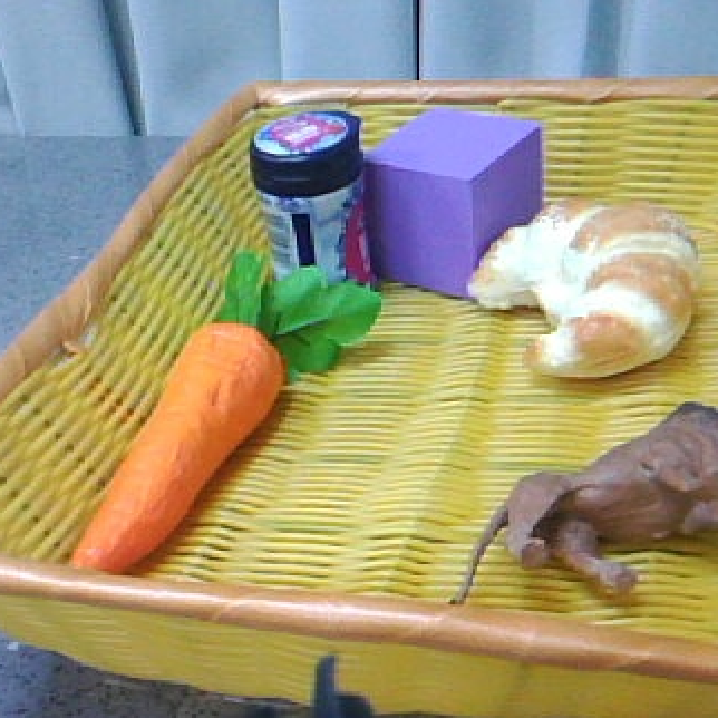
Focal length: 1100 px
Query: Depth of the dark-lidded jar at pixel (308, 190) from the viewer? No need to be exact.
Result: roughly 18 inches
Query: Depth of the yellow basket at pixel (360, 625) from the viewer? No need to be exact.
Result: roughly 10 inches
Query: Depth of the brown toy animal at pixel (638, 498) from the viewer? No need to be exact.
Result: roughly 13 inches
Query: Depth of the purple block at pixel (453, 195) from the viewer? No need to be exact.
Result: roughly 18 inches
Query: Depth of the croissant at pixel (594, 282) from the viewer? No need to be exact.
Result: roughly 17 inches
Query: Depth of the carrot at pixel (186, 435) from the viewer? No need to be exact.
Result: roughly 15 inches
